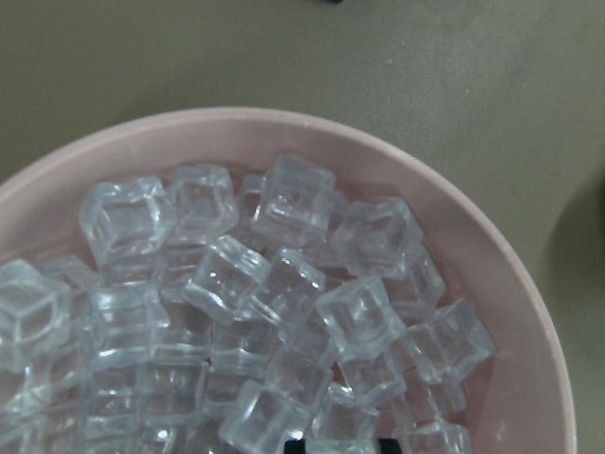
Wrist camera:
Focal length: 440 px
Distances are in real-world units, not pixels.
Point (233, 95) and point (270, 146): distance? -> 10.1cm
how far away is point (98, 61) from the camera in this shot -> 21.6cm
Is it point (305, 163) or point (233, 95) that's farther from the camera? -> point (233, 95)
